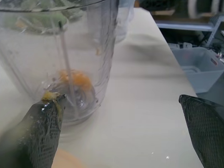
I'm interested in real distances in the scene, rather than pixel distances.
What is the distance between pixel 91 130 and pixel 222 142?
179 mm

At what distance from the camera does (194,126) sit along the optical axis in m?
0.085

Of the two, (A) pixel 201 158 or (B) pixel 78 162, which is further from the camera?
(B) pixel 78 162

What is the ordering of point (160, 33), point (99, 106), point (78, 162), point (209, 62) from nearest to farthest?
point (78, 162) < point (99, 106) < point (160, 33) < point (209, 62)

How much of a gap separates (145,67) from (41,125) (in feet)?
0.955

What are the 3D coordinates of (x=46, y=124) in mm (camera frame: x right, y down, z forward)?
(-27, 17, 67)

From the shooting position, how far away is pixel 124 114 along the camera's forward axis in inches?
9.62

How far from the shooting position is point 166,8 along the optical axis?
0.320 meters

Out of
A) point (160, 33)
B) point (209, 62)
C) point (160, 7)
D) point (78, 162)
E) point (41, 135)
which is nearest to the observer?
point (41, 135)

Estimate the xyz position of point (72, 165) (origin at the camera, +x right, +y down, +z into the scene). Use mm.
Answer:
(-45, 93, 183)

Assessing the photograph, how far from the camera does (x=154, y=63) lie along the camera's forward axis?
0.347 metres

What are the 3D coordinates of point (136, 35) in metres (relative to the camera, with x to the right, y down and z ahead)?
(0.064, -0.128, 0.435)

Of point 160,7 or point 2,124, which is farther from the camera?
point 160,7

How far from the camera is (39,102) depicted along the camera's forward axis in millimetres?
80

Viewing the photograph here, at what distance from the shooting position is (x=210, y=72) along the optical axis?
0.968 m

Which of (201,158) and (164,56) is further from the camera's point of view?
(164,56)

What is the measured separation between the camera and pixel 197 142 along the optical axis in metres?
0.082

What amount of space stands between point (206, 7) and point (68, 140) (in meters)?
0.302

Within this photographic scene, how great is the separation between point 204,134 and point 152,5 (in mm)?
322

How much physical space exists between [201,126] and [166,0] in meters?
0.301

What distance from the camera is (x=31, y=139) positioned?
2.20 inches

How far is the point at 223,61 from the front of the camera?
1.198 m
